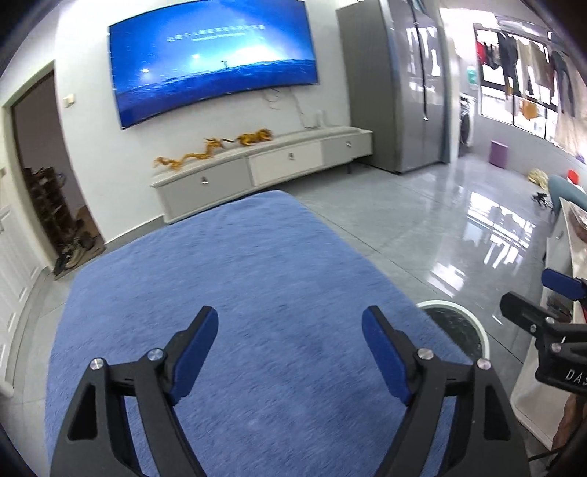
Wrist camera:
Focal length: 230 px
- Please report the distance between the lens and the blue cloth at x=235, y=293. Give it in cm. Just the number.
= 28.8
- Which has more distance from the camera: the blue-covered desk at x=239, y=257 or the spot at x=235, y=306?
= blue-covered desk at x=239, y=257
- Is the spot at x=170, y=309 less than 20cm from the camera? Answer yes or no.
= No
